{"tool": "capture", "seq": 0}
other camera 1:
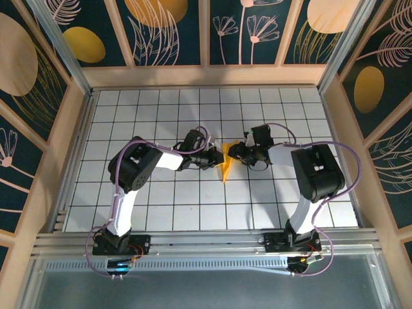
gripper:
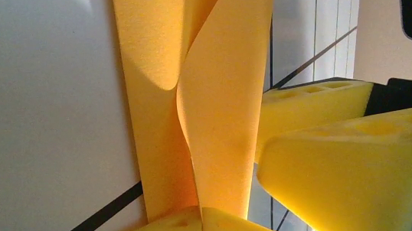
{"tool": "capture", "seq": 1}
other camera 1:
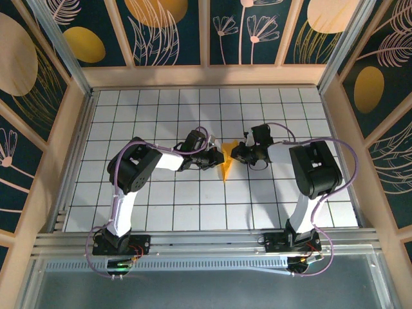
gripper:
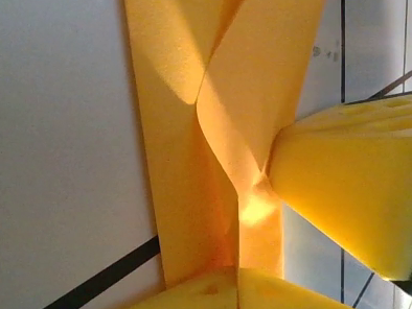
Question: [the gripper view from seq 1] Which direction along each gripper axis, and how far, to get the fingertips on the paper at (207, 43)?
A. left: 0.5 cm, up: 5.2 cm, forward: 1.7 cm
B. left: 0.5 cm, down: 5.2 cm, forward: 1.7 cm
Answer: A. left: 0.5 cm, up: 5.2 cm, forward: 1.7 cm

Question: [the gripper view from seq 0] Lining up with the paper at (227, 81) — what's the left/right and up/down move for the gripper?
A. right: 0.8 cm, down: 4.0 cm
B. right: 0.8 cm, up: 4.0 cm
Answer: B. right: 0.8 cm, up: 4.0 cm

